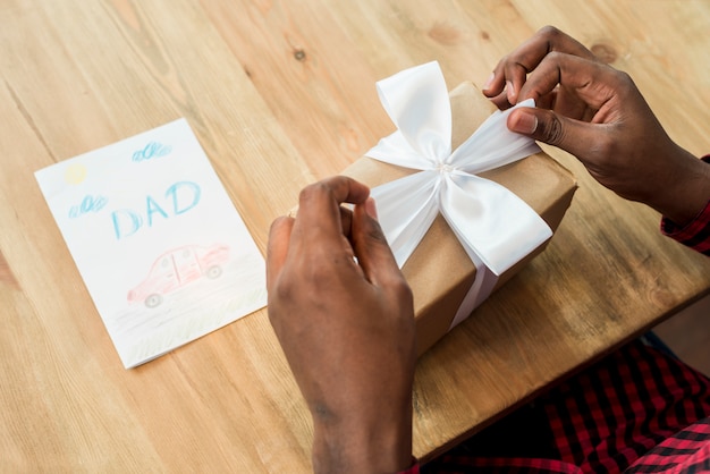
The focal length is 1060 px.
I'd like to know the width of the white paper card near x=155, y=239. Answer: Probably around 14.7 cm.
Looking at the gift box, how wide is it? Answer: My estimate is 16.4 cm.
